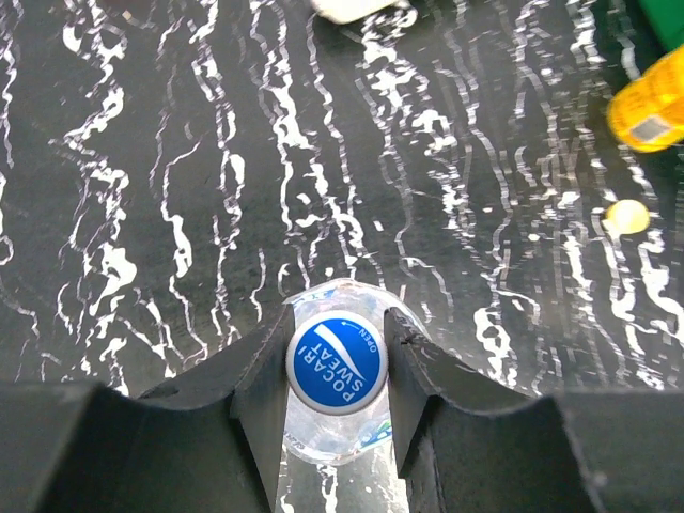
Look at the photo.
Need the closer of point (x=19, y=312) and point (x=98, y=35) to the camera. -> Point (x=19, y=312).
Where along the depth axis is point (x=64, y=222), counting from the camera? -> 0.343 m.
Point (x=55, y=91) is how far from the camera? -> 0.364 m.
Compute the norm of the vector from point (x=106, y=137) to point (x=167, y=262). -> 0.126 m.
